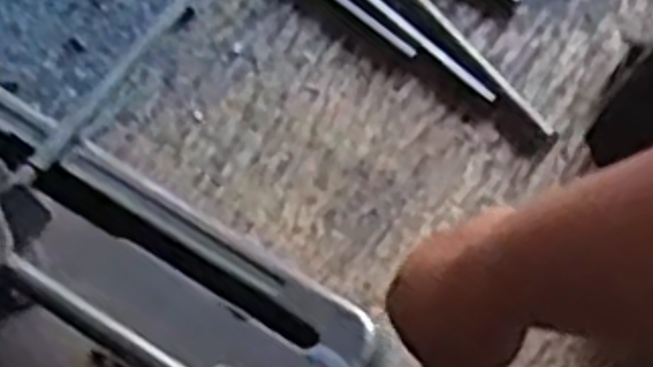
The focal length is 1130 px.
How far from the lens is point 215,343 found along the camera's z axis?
65.2 centimetres

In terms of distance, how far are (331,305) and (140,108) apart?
0.722ft

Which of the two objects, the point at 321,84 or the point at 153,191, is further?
the point at 321,84

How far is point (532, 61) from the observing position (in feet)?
2.570

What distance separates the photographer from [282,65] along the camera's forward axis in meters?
0.797

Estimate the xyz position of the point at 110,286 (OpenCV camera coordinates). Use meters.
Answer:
(-0.125, 0.061, 0.672)

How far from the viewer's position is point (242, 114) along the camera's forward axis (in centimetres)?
78.9

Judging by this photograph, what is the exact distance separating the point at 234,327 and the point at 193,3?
0.273m

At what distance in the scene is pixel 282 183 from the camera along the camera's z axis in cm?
76.5

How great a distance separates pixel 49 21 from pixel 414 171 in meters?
0.281

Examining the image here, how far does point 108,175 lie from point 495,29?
285mm

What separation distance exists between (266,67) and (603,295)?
45.5 cm

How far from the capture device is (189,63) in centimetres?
80.5

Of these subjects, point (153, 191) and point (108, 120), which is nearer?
point (153, 191)

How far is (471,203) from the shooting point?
744 mm

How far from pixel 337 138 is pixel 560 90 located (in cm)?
15.7

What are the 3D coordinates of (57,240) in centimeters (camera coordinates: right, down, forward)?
(-15.7, 3.4, 68.2)

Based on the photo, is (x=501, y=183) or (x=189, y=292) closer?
(x=189, y=292)

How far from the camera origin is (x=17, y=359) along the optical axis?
646mm

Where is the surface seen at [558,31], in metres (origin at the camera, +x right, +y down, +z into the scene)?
(0.163, -0.107, 0.789)

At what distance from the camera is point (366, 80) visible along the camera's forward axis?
0.782m
